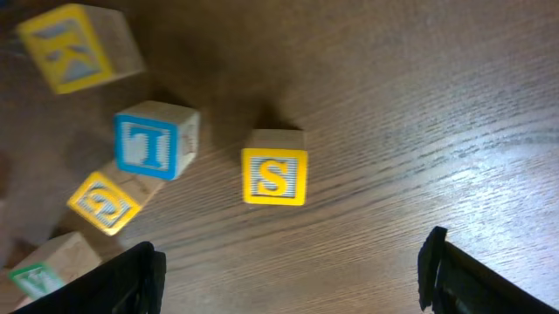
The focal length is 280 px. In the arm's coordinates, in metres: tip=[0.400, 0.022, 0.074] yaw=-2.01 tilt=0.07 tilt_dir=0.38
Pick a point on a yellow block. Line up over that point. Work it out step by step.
Yellow block: pixel (274, 167)
Spot straight below the gripper: (282, 186)
Gap right in the image ≈ -0.004 m
Gap up in the image ≈ 0.010 m
Image right, in the arm's axes = (cos(yaw), sin(yaw)) = (cos(-2.01), sin(-2.01)) = (-0.425, -0.905)
Image up, in the arm's axes = (-sin(yaw), cos(yaw)) = (0.905, -0.425)
Move = gap right · image right + gap up · image up = -0.004 · (-0.425, -0.905) + 0.010 · (0.905, -0.425) = (0.011, -0.001) m
Goal = tip + move = (0.400, 0.022) + (0.011, -0.001) = (0.411, 0.021) m
Distance to move = √(0.011² + (-0.001)²) = 0.011 m
Already lined up (within 0.02 m)? 0.011 < 0.02, so yes
